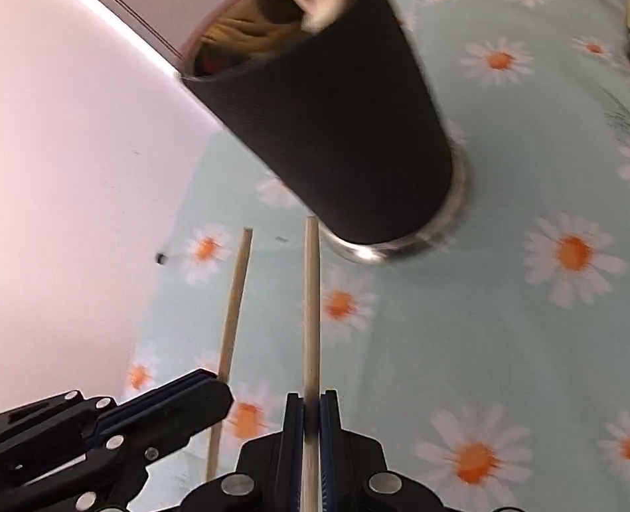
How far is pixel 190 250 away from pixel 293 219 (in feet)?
0.365

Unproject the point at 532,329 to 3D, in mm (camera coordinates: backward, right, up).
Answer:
(-202, 122, -38)

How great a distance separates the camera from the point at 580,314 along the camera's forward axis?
0.629ft

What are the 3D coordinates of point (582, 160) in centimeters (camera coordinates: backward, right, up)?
(-22.6, 17.8, 6.9)

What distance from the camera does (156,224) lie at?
1.624 metres

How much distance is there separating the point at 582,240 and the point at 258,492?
227 mm

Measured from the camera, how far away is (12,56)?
0.993m

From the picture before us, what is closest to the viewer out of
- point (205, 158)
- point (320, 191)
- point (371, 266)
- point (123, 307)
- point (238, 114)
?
point (238, 114)

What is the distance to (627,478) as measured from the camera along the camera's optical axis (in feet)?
0.460

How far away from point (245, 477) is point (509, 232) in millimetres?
218

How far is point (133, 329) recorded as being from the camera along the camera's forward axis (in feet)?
5.013

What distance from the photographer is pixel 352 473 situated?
0.258 feet

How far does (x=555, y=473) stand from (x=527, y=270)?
0.383ft

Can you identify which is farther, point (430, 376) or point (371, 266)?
point (371, 266)

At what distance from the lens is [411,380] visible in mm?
225

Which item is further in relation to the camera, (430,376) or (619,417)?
(430,376)

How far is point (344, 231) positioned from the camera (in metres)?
0.259

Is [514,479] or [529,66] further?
[529,66]

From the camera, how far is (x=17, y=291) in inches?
43.62

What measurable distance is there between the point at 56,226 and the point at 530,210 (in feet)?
4.752

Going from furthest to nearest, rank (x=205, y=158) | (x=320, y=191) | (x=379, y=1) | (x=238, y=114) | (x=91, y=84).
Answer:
1. (x=91, y=84)
2. (x=205, y=158)
3. (x=320, y=191)
4. (x=238, y=114)
5. (x=379, y=1)

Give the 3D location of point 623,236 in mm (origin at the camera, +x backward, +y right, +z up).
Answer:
(-194, 185, 18)

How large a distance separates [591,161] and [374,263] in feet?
0.554
